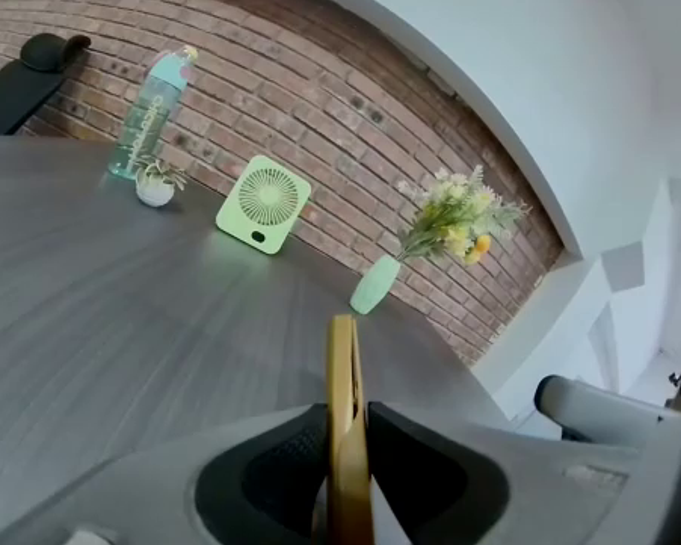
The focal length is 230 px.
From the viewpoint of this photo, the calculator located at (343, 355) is 11 centimetres away.
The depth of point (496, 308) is 91 centimetres.
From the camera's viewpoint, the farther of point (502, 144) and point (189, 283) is point (502, 144).
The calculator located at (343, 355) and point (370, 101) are 74 centimetres apart.
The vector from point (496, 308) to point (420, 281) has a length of 45 centimetres.
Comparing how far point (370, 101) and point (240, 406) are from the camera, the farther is point (370, 101).
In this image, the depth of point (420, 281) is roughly 81 centimetres.
